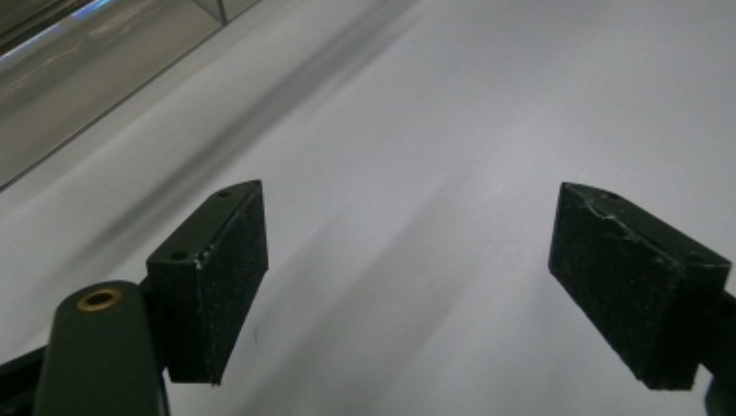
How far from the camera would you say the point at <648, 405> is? about 0.121 m
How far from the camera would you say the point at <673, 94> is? about 0.164 m
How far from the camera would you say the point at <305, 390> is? about 0.117 m
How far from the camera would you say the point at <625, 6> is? about 0.181 m
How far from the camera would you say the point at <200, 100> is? about 0.148 m
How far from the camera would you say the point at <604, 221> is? about 0.078 m
